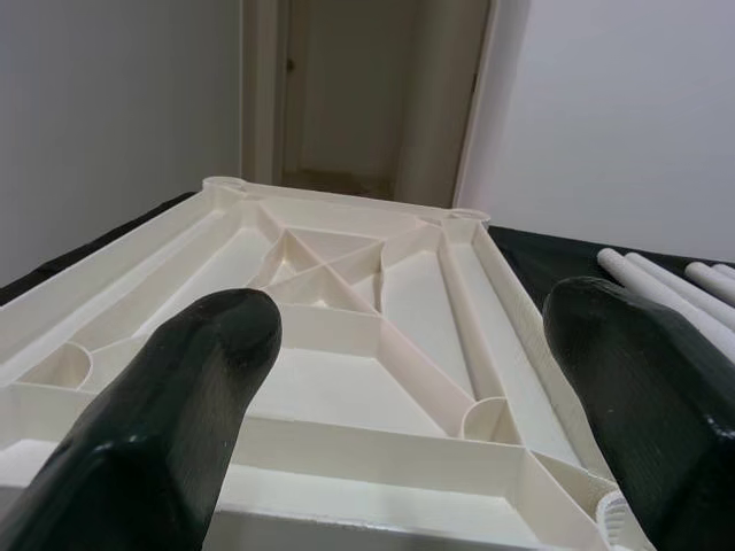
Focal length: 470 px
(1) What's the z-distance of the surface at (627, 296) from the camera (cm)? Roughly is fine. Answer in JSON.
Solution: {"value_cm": 8}
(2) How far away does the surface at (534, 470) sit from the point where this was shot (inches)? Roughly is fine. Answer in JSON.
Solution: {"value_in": 7}
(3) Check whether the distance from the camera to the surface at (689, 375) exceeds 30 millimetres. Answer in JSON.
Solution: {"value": true}
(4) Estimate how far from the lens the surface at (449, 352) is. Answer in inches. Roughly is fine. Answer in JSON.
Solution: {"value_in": 12}
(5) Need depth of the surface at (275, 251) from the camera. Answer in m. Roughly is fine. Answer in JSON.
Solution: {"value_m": 0.36}
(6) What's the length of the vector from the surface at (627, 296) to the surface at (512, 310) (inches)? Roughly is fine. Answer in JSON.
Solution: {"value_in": 11}
